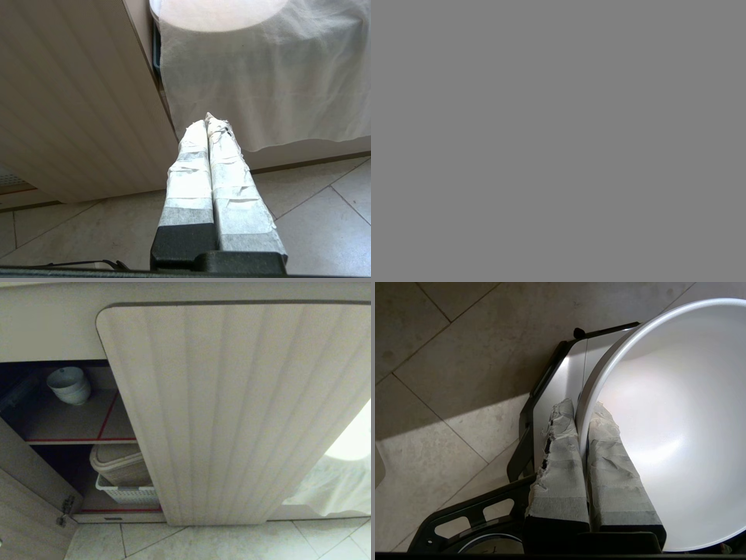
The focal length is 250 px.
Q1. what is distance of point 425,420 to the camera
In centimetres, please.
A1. 63.0

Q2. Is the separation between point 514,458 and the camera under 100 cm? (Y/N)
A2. Y.

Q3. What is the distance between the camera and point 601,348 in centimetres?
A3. 47.2

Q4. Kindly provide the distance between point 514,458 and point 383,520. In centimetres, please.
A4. 45.1

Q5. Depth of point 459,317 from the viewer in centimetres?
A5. 60.2

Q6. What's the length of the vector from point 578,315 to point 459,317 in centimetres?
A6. 30.7

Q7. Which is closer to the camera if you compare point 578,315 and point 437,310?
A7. point 437,310

